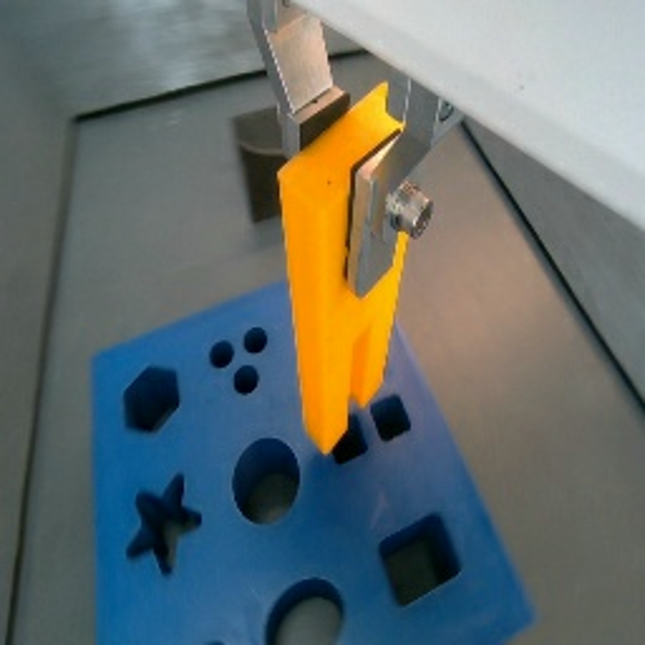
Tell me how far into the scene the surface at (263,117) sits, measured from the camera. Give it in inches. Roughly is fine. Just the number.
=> 19
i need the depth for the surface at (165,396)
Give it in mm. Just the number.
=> 320
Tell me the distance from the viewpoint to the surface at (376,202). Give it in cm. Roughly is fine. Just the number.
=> 11
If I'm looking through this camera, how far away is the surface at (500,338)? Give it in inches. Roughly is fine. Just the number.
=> 14
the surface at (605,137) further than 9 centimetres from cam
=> Nope
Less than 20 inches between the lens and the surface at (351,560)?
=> Yep
